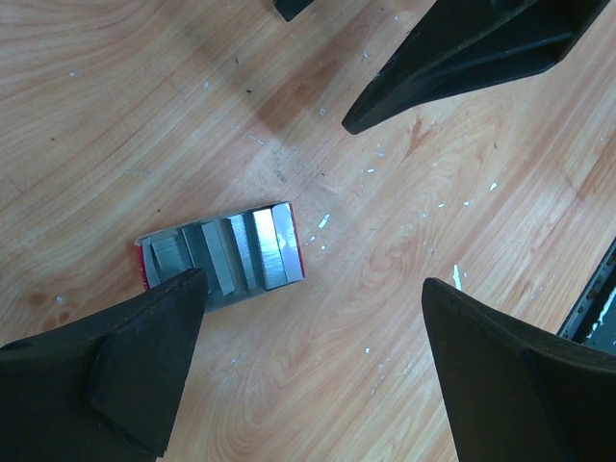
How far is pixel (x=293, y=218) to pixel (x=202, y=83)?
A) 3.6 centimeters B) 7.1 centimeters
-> B
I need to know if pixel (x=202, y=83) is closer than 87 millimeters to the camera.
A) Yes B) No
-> B
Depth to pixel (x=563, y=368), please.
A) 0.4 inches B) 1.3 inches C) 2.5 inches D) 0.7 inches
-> C
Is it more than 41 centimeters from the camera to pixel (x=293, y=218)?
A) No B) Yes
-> A
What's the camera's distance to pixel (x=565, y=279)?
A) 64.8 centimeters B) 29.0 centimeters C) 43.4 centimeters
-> B
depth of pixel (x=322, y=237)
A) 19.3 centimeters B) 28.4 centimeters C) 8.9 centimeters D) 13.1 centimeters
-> A
